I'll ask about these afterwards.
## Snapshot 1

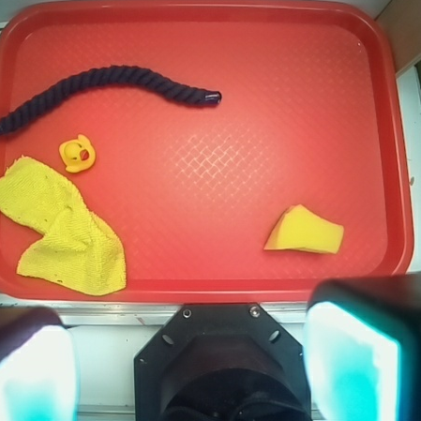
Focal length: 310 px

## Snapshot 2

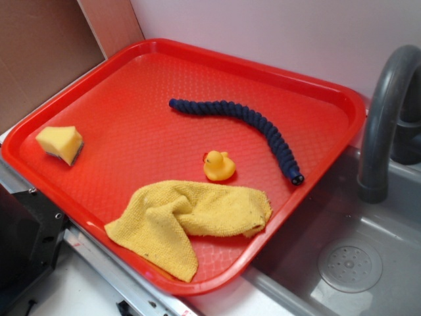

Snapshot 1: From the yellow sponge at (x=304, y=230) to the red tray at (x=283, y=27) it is 8.8 in.
